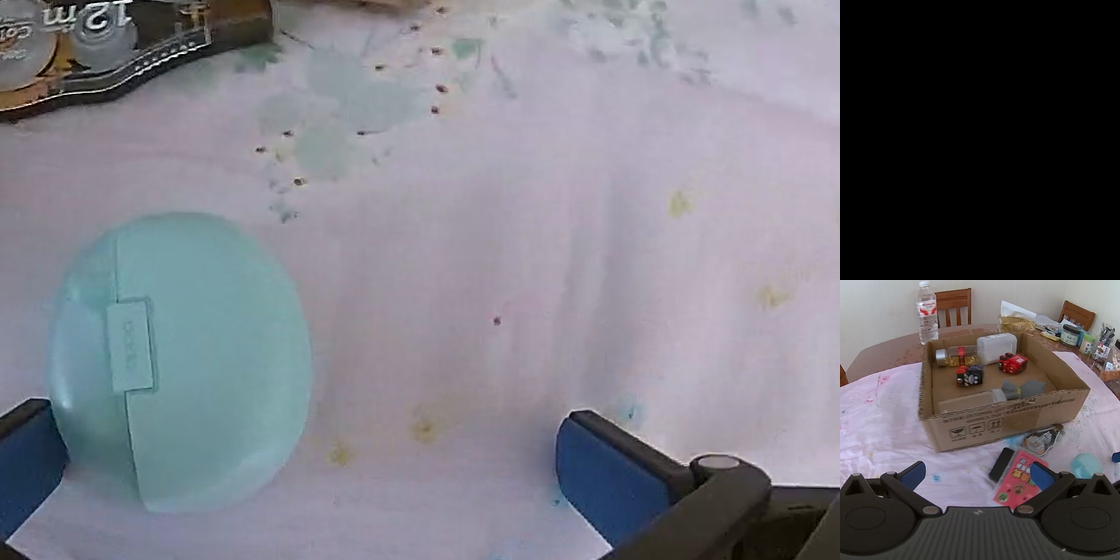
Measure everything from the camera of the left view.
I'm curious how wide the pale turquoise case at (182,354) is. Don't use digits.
five centimetres
